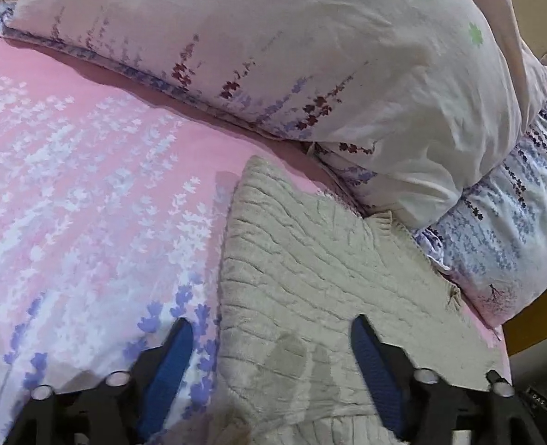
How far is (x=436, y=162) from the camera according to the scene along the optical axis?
237 millimetres

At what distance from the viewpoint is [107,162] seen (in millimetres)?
141

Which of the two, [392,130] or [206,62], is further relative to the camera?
[392,130]

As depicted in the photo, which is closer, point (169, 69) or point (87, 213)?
point (87, 213)

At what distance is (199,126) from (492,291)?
1.620ft

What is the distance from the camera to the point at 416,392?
2.61 inches

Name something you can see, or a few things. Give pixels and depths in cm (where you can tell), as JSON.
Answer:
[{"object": "beige cable-knit sweater", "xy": [310, 271]}, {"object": "pink floral bedsheet", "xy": [42, 155], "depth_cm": 11.5}]

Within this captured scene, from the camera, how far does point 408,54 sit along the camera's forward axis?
161 millimetres

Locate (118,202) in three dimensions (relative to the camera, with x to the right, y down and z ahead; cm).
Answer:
(-8.1, -1.2, 13.4)

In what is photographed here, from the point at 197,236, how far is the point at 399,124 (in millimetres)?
171

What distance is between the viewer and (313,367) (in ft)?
0.472

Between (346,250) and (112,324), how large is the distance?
0.569 ft

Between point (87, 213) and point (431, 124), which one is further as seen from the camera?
point (431, 124)

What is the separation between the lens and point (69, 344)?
0.084 metres

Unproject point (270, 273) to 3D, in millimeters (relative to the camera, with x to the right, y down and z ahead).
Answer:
(-1, 29, 159)

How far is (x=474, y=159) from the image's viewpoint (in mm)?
240

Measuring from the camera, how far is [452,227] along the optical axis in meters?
0.338

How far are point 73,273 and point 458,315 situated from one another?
437 mm
